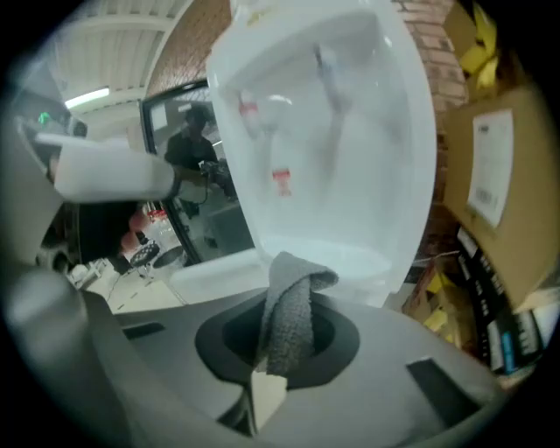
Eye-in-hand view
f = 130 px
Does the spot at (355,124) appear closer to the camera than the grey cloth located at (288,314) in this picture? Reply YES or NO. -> NO
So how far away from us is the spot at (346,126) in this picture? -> 13.3 centimetres
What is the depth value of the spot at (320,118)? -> 14.5 centimetres
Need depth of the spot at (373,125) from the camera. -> 11.4 centimetres
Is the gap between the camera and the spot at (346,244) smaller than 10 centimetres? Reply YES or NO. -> NO
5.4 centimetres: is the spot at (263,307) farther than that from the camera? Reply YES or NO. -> YES
